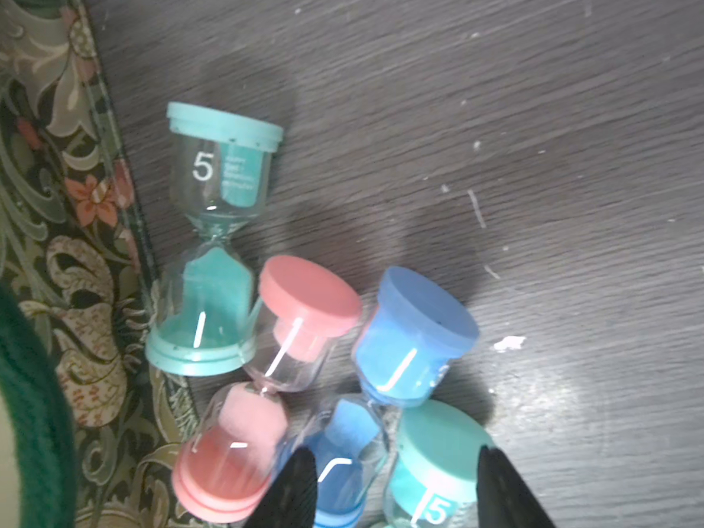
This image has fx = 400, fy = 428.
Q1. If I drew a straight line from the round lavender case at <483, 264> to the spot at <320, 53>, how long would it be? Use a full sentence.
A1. No round lavender case in view, so I can't say.

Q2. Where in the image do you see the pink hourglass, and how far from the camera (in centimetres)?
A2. <261, 392>, 18.9 cm

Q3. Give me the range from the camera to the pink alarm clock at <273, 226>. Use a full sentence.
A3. I can't tell, because I don't see any pink alarm clock.

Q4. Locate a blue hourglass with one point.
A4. <349, 472>

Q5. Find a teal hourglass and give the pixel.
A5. <431, 490>

